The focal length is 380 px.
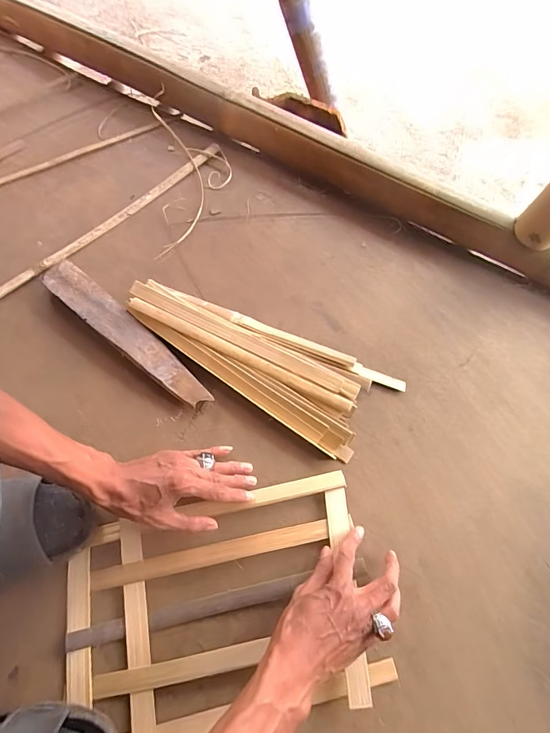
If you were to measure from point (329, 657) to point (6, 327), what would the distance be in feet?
2.028

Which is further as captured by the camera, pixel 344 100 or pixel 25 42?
pixel 344 100

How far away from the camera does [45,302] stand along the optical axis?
59.2cm

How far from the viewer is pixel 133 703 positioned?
1.314 ft

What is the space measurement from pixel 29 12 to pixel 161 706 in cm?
120.9

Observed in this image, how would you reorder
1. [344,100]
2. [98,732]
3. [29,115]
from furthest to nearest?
[344,100]
[29,115]
[98,732]

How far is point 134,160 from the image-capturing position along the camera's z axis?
733 millimetres

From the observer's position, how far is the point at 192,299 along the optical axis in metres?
0.604

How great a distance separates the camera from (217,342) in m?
0.547

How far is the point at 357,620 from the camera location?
37.5 cm

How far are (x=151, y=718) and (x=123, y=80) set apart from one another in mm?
1058

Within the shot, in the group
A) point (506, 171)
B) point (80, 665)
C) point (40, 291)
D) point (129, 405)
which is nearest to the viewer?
point (80, 665)

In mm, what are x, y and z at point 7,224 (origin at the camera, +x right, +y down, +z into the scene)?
(-467, -248, 671)

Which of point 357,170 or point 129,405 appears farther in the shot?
point 357,170

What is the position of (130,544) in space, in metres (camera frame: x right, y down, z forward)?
(-0.174, 0.214, 0.461)

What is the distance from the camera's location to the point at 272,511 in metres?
0.483

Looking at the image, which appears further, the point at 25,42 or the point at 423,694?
the point at 25,42

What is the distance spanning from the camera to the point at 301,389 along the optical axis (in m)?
0.529

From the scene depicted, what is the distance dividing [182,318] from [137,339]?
0.233 ft

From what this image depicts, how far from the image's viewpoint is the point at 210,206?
0.680 metres

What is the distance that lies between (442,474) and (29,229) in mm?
767

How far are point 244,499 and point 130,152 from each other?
0.688m

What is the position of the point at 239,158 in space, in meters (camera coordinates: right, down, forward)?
(-0.068, -0.401, 0.738)
